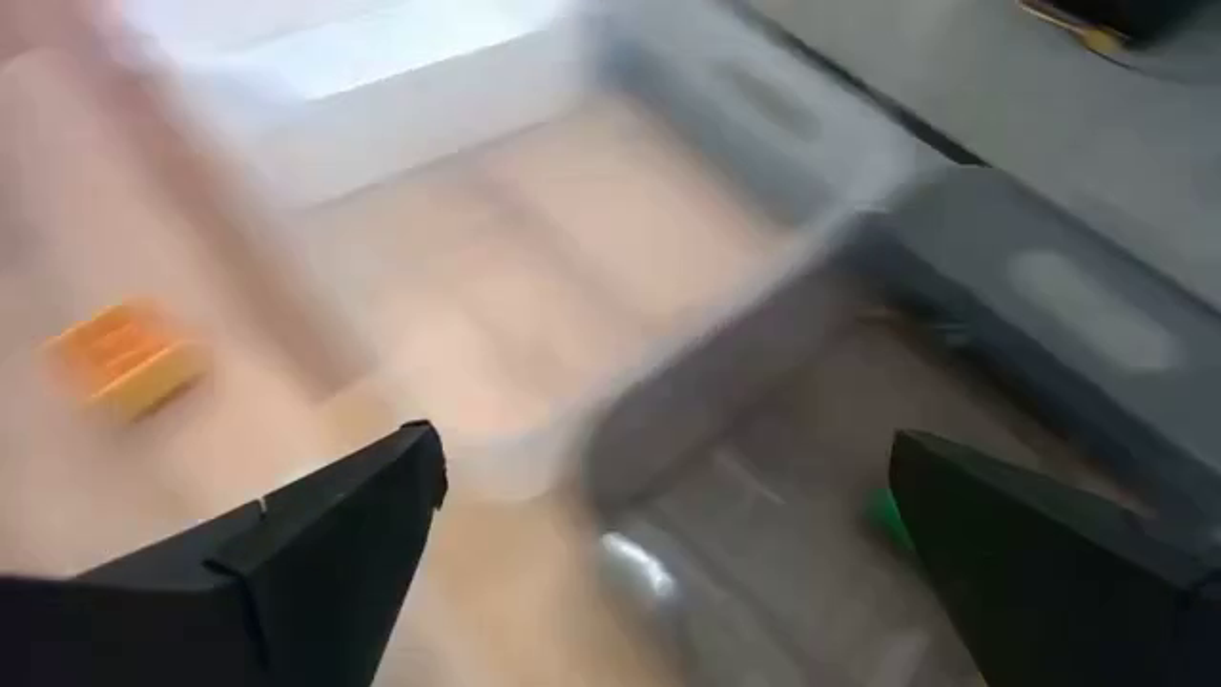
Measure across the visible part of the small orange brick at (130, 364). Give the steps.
Real size ≈ 4.0 cm
Opposite edges: (99, 311), (157, 408)
Size in the image = √((157 - 99)² + (408 - 311)²) = 113 px
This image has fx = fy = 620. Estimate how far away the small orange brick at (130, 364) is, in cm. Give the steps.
Depth = focal length × real size / size in the image = 620 × 4.0 / 113 = 21.9 cm
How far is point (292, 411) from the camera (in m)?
0.24
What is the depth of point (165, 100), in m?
0.32
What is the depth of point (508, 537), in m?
0.22
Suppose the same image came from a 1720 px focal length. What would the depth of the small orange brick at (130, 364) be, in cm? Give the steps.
Depth = focal length × real size / size in the image = 1720 × 4.0 / 113 = 60.9 cm
